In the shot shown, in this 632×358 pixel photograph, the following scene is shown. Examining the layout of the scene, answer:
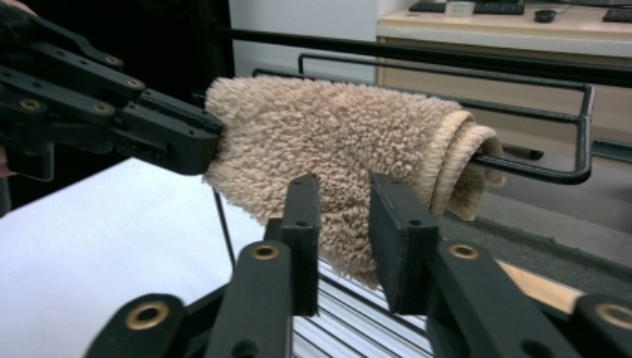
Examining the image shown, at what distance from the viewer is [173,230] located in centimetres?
48.1

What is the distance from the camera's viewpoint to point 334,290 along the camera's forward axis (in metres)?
0.38

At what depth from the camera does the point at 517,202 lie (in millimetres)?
1459

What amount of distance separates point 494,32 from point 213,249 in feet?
3.73

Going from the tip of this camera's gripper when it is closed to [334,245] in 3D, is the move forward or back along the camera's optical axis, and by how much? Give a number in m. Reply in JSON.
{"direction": "forward", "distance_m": 0.024}

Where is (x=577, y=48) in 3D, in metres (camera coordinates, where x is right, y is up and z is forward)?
(0.790, 0.393, 0.969)

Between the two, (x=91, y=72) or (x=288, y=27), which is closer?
(x=91, y=72)

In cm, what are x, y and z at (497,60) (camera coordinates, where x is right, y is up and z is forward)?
(47.5, 30.9, 84.0)

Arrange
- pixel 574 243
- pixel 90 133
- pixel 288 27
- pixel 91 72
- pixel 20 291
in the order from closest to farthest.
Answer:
pixel 90 133 < pixel 91 72 < pixel 20 291 < pixel 574 243 < pixel 288 27

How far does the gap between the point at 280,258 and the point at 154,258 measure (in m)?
0.43

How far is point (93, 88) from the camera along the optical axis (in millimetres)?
161

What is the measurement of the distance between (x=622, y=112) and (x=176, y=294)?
1.34m

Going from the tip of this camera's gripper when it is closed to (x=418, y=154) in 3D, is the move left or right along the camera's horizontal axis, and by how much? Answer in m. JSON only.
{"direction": "right", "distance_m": 0.032}

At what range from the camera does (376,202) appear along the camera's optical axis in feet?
0.30

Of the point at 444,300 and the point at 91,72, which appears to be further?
the point at 91,72

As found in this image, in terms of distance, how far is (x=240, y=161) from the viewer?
0.516ft

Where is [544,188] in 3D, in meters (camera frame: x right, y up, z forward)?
(1.093, -0.047, 1.533)

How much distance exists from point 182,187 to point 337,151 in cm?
49.6

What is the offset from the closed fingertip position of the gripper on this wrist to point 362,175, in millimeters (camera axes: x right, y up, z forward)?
(11, 8, 26)

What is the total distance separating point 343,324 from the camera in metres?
0.35

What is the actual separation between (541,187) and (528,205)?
186 millimetres

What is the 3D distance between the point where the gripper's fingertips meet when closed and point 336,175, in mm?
32

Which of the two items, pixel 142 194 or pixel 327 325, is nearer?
pixel 327 325

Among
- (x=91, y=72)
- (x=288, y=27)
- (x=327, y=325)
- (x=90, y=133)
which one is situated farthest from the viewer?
(x=288, y=27)

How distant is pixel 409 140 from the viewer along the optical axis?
131 millimetres

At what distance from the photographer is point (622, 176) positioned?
5.179 feet

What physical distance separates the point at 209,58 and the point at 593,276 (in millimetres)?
1746
